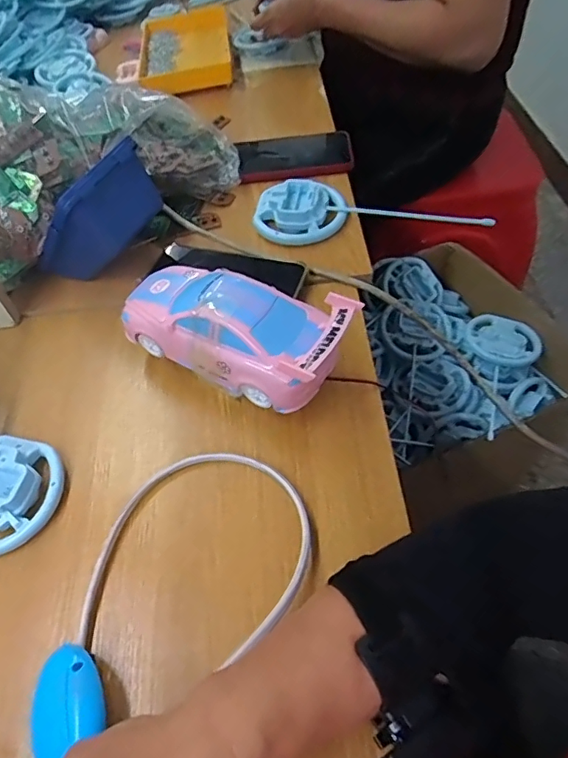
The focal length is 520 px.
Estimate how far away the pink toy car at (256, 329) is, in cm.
43.0
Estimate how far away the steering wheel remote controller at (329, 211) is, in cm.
58.1
